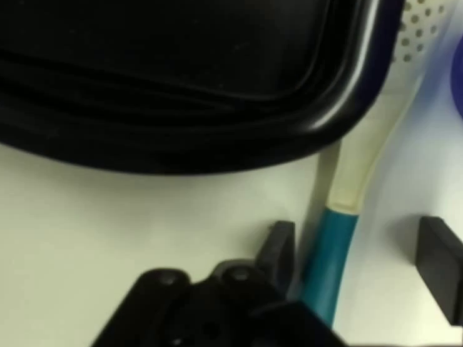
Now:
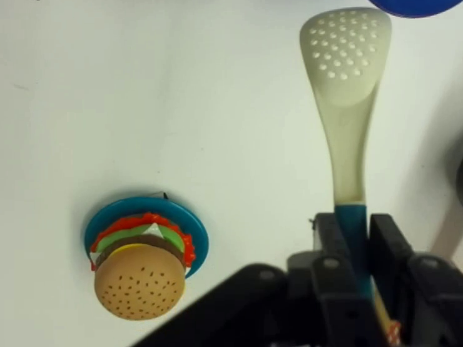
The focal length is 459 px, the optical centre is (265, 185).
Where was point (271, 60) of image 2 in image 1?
[365, 312]
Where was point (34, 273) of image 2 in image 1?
out of view
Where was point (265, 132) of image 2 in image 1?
out of view
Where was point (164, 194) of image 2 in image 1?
out of view
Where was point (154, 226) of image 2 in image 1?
out of view
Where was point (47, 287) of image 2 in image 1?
out of view
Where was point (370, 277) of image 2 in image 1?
on the gripper
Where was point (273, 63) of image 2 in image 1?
[369, 317]
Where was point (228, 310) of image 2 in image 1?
on the gripper
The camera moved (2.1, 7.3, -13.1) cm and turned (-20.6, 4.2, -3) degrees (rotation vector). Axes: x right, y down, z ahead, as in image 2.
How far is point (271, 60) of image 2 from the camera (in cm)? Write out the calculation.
Match in image 1: (365, 312)
Lens distortion: small
Without the rotation = (365, 312) rotated by (20.6, -4.2, 3) degrees = (325, 147)
Disparity in y = 147 - 60 = 87 px
Pixels from centre = 147 - 185 = -38 px
Depth = (focal length * move down - pixels from centre * move ahead) / disparity = (459 * 7.3 - (-38) * (-13.1)) / 87 = (3350.7 - 497.8) / 87 = 2852.9 / 87 = 32.8 cm
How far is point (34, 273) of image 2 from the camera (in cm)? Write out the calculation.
Match in image 1: out of view, so can't triangulate
Depth ~ 39.9 cm
